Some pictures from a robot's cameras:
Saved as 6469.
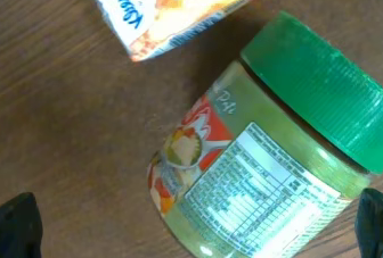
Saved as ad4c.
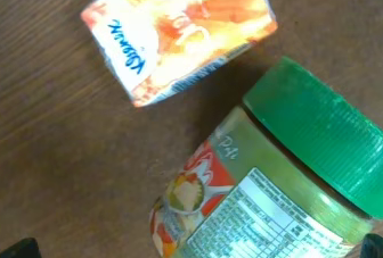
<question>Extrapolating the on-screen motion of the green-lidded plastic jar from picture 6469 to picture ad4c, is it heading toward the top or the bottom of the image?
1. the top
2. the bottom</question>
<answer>2</answer>
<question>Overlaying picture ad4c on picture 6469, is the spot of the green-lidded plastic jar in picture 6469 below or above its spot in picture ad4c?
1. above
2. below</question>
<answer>1</answer>
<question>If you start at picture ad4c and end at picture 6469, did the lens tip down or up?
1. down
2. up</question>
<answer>1</answer>
